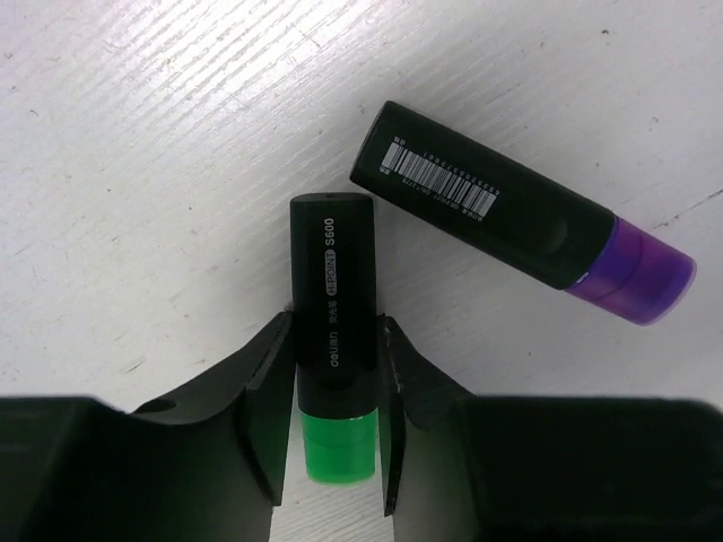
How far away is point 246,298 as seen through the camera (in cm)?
14.7

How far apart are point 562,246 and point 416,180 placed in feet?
0.150

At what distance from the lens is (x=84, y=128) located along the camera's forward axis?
0.123 metres

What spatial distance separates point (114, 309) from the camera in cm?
14.7

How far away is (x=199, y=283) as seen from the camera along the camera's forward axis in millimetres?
144

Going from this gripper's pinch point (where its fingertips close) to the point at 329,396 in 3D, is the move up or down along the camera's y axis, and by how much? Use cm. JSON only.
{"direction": "down", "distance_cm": 2.2}

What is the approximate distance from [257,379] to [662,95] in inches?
5.21

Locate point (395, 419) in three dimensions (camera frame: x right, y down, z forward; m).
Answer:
(0.007, 0.025, 0.077)

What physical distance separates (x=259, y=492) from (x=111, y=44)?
0.116 m

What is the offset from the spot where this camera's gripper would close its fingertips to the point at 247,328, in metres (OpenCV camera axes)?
(-0.031, 0.001, 0.002)

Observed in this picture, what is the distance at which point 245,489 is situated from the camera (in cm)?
7.7

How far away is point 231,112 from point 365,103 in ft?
0.122

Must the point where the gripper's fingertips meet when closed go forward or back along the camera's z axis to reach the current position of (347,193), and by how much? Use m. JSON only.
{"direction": "back", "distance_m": 0.019}

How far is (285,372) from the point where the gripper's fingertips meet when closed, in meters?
0.036

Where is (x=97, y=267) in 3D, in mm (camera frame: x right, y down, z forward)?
(-82, -3, 140)

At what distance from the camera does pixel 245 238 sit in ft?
0.452

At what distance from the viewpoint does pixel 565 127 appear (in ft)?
0.413

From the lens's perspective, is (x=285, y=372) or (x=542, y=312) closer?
(x=285, y=372)

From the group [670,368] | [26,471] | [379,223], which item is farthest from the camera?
[670,368]

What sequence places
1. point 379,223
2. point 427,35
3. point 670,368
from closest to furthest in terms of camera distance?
1. point 427,35
2. point 379,223
3. point 670,368

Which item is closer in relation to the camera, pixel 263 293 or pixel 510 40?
pixel 510 40

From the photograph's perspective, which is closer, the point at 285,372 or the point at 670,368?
the point at 285,372

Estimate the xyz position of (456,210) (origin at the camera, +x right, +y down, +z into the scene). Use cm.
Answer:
(2.8, -1.8, 12.2)

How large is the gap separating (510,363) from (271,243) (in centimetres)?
9.5

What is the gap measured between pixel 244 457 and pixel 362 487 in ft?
0.408

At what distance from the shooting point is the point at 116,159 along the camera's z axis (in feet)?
0.415

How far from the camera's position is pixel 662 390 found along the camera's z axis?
0.550 ft
